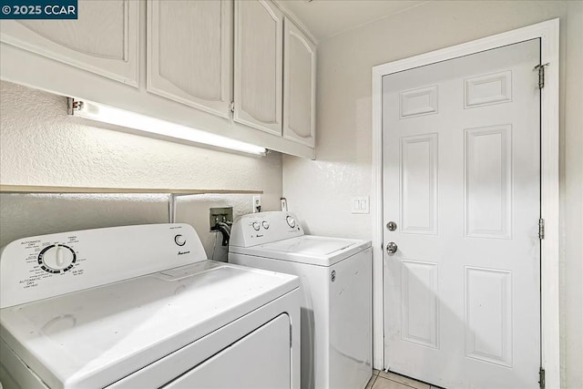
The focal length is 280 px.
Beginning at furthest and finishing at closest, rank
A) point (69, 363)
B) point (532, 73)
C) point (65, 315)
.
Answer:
point (532, 73) > point (65, 315) > point (69, 363)

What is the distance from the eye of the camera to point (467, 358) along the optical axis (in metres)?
1.73

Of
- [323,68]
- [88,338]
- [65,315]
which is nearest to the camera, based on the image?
[88,338]

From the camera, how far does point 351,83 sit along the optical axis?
2.14 metres

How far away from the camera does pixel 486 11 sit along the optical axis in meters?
1.69

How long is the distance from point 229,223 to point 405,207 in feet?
3.98

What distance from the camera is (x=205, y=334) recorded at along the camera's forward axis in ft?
2.52

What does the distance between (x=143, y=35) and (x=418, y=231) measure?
1853 mm

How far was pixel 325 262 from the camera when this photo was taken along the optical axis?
1.38 metres

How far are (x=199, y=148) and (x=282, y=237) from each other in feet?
2.69

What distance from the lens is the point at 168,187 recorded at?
59.3 inches

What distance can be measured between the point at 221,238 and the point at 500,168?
1767 millimetres

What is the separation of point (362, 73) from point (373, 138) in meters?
0.52

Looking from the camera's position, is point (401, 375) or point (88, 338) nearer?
point (88, 338)

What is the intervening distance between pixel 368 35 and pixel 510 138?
3.96 ft

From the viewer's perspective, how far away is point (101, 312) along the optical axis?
2.74 feet

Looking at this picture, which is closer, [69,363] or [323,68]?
[69,363]

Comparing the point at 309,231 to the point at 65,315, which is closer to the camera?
the point at 65,315

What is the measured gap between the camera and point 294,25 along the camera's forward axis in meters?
1.94

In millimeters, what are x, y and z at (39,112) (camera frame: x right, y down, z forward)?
(-953, -310, 1053)

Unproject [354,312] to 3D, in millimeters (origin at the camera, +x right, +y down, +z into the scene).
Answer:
(382, 709, 1680)

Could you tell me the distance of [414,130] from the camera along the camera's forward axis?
6.22ft

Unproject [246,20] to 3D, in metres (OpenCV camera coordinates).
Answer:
(-0.24, -0.93, 1.49)
